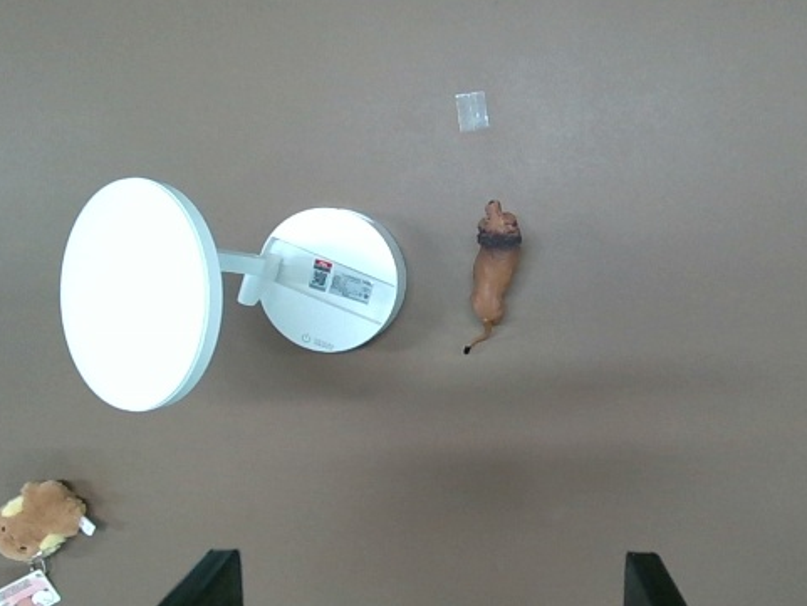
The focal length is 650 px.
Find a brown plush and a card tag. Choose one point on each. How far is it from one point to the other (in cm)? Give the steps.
Brown plush: pixel (32, 524), depth ≈ 57.3 cm
Card tag: pixel (26, 598), depth ≈ 61.6 cm
Gap across the image ≈ 9.1 cm
Depth gap = 61.6 - 57.3 = 4.3 cm
Total distance = sqrt(gap across the image^2 + depth gap^2) = sqrt(9.1^2 + 4.3^2) = 10.1 cm
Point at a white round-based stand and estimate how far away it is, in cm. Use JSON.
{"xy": [145, 264], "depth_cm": 31.7}
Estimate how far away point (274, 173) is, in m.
0.549
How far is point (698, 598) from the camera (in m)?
0.567
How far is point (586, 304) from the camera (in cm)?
54.3
